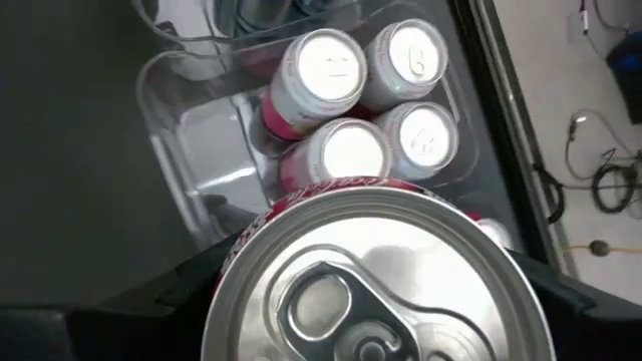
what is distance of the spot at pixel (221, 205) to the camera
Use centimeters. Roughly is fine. 32
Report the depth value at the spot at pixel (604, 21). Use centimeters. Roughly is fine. 180
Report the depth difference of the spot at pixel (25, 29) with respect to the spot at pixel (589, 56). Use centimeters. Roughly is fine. -148
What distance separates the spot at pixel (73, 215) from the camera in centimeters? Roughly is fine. 28
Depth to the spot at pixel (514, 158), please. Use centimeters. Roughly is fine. 46
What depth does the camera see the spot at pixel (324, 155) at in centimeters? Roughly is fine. 23
